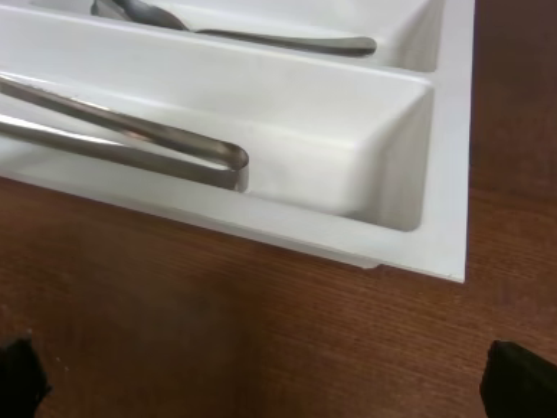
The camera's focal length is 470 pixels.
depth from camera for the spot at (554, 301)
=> It's 0.226 meters away.
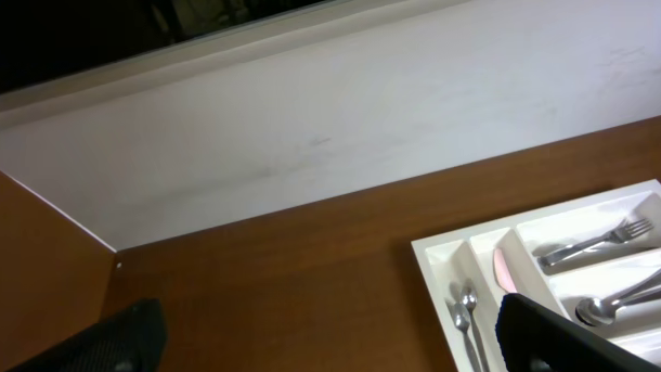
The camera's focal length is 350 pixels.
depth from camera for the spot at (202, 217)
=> It's 0.762 meters away.
